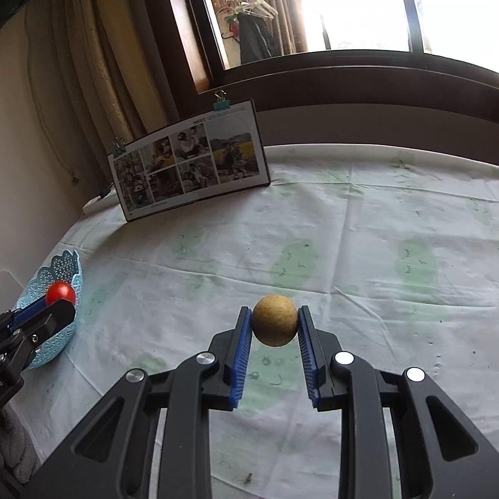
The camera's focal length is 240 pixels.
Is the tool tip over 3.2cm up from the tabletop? Yes.
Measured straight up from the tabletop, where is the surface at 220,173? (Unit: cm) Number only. 3.2
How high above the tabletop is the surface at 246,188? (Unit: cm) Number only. 0.0
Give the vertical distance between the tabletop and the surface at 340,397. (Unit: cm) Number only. 9.1
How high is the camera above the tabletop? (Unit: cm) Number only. 17.4
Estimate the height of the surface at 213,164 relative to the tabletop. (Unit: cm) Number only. 5.0
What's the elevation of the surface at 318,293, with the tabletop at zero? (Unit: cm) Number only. 0.0
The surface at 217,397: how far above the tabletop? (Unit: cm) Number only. 10.1
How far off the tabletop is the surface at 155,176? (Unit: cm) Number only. 6.1
